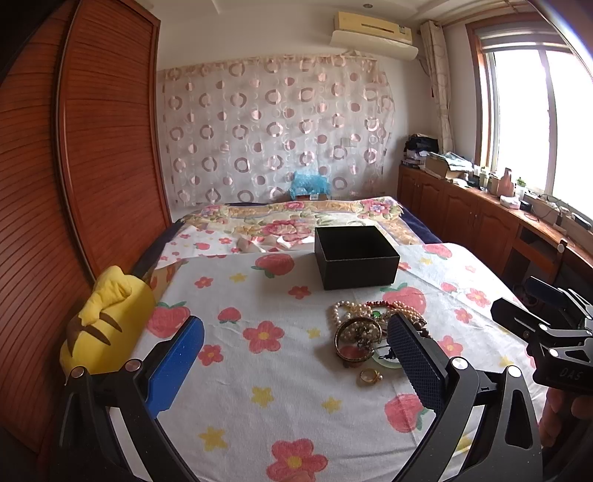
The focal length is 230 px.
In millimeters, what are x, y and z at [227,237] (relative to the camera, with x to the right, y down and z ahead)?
(-353, -76, 1142)

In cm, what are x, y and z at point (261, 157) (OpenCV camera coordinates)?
(-32.4, -88.9, 199.4)

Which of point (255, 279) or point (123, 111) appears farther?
point (123, 111)

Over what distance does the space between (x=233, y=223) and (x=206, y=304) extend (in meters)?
1.029

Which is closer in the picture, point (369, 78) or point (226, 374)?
point (226, 374)

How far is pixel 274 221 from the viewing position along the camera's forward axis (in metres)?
1.349

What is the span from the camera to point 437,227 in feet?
5.430

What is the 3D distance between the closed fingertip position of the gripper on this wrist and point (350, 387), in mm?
156

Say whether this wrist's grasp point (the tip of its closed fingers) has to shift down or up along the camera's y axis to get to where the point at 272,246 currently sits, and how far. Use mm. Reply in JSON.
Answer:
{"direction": "up", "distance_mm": 59}

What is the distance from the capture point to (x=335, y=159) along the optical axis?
207.3 cm

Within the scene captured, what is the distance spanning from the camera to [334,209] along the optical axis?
4.795 feet

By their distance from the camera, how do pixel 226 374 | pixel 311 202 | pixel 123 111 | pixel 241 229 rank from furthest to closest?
pixel 311 202, pixel 241 229, pixel 123 111, pixel 226 374

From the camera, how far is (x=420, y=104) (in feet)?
5.869

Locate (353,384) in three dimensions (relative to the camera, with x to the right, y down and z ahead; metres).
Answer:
(0.065, 0.148, 0.219)

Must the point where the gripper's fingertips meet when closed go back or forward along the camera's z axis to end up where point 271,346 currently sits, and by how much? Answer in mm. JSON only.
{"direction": "forward", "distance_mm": 142}

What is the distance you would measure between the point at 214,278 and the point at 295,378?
0.247 meters

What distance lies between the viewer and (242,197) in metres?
2.162

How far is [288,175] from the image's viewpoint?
2.118 m

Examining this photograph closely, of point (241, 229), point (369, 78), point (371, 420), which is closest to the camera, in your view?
point (371, 420)

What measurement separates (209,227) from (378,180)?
5.633 ft

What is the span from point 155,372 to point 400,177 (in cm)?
253.6

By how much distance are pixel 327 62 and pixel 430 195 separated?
156.8cm

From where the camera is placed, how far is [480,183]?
1357 mm

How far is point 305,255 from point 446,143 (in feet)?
6.967

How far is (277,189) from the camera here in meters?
2.169

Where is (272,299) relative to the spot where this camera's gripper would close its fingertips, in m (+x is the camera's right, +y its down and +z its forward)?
(-0.036, 0.039, 0.224)

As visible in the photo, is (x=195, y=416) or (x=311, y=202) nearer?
(x=195, y=416)
